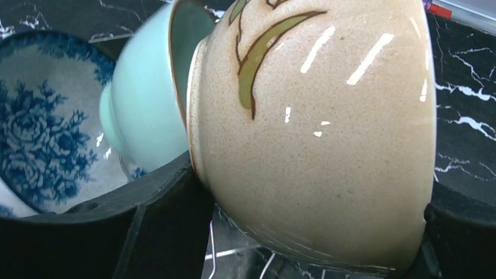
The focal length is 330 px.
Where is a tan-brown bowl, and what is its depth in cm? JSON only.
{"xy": [322, 97], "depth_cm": 7.4}
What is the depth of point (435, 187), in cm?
9.0
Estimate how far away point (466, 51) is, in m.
0.332
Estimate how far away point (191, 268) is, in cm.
10.7
